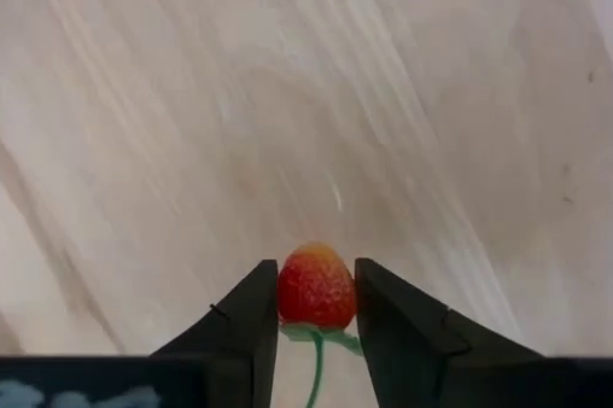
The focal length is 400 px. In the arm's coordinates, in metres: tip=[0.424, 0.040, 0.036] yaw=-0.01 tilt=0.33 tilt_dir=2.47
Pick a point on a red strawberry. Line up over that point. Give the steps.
Red strawberry: pixel (317, 298)
Where the gripper would land: (318, 276)
Offset right in the picture ≈ 0.001 m
Offset up in the picture ≈ -0.002 m
Picture right, in the arm's axes = (cos(yaw), sin(yaw)) = (cos(-0.01), sin(-0.01)) = (1.000, -0.010)
Picture up, in the arm's axes = (-sin(yaw), cos(yaw)) = (0.010, 1.000)
Move = offset right × picture right + offset up × picture up = 0.001 × (1.000, -0.010) + (-0.002) × (0.010, 1.000) = (0.001, -0.002) m
New position = tip + move = (0.424, 0.040) + (0.001, -0.002) = (0.425, 0.038) m
Length of the move = √(0.001² + (-0.002)²) = 0.002 m
Lined up before moving (within 0.02 m)? 0.002 < 0.02, so yes
